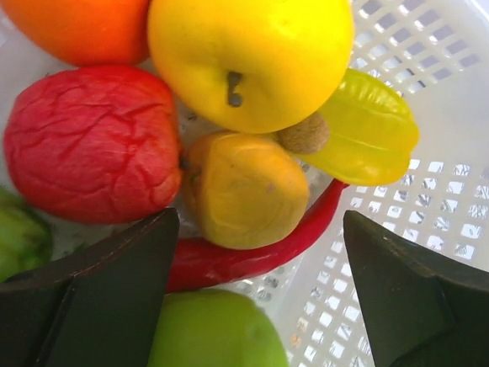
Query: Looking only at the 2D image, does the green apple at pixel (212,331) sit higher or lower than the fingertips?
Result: The green apple at pixel (212,331) is lower in the 2D image.
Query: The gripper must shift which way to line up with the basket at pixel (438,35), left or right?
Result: Easy: right.
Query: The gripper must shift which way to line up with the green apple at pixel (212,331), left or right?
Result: Easy: left.
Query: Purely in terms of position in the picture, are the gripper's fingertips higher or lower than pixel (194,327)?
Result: The gripper's fingertips are higher in the picture.
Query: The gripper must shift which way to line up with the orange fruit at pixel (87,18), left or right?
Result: Easy: left.
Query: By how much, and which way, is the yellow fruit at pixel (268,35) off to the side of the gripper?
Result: Something like 0.3 centimeters right.
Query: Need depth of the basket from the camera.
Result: Estimated at 15.0 centimeters.
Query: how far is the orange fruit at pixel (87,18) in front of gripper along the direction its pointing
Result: Estimated 3.1 centimeters.
